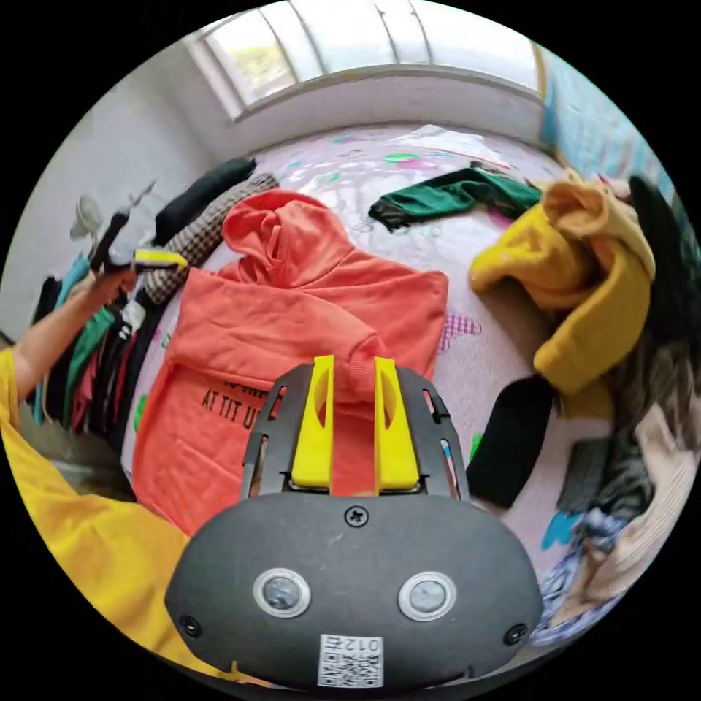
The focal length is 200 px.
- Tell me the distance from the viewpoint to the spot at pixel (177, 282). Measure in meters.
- 0.436 m.
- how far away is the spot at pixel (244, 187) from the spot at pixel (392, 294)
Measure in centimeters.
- Looks like 62.1 cm.
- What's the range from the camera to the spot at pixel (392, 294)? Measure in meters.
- I'd estimate 0.281 m.
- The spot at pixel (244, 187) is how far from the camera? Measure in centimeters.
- Depth: 45.7 cm.
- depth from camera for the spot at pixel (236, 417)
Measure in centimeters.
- The camera is 27.6 cm from the spot at pixel (236, 417).
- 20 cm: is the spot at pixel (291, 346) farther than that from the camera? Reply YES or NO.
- YES.
